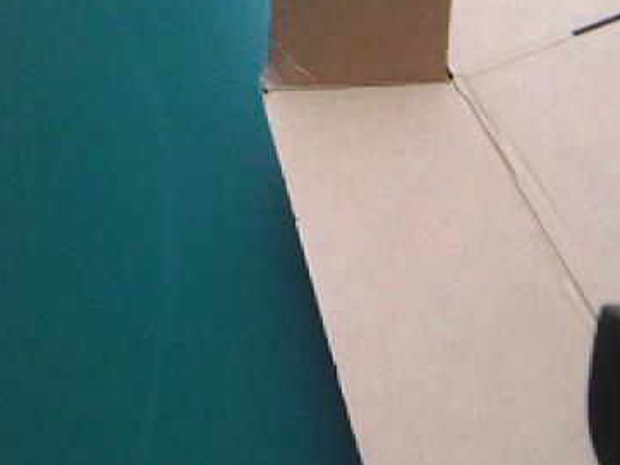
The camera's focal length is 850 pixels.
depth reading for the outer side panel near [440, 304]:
33.9cm
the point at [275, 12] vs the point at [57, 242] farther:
the point at [57, 242]
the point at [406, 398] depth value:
30.8cm
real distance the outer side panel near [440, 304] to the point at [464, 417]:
4.9cm
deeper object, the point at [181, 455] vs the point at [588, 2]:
the point at [588, 2]
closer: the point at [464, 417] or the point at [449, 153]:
the point at [464, 417]
